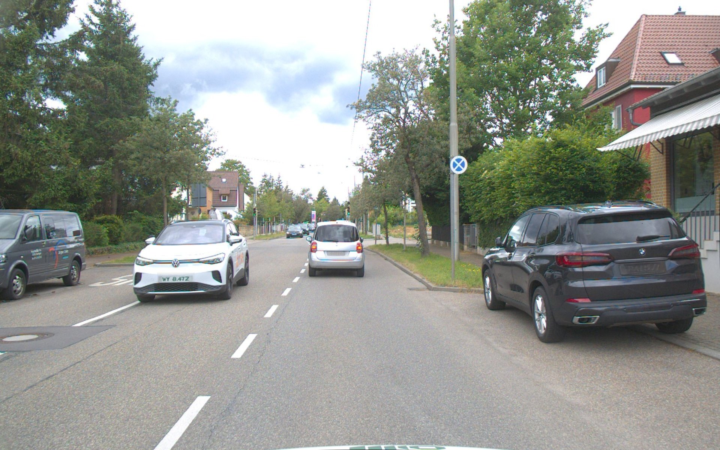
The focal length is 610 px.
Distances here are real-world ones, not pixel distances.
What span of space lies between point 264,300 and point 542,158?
941 centimetres

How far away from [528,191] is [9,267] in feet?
46.2

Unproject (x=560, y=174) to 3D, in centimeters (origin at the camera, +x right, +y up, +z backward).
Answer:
(547, 124, -1702)

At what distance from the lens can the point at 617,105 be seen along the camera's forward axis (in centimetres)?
3148

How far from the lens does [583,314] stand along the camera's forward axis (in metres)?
7.26

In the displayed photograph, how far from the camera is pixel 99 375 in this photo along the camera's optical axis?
6.47 metres

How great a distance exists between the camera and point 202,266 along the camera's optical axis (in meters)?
12.4

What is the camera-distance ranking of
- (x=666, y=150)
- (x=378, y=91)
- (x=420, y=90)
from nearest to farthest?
(x=666, y=150), (x=378, y=91), (x=420, y=90)

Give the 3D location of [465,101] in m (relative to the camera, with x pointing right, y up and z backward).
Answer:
(4.48, 5.11, -27.16)

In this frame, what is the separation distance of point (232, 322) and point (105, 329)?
194 cm

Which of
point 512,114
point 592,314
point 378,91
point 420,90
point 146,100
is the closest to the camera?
point 592,314

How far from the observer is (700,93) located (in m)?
14.6

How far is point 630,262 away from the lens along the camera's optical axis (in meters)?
7.18

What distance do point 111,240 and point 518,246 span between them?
2632cm

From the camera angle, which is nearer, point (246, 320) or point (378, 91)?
point (246, 320)

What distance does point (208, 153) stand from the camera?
3414cm

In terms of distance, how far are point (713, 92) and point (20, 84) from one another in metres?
22.5

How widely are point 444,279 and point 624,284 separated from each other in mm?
7635

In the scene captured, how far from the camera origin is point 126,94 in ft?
120

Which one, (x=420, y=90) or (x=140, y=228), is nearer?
(x=420, y=90)

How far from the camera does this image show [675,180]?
704 inches

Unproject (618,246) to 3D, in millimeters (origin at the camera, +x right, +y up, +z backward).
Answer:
(2802, -269, -6723)

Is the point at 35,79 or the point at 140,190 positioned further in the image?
the point at 140,190
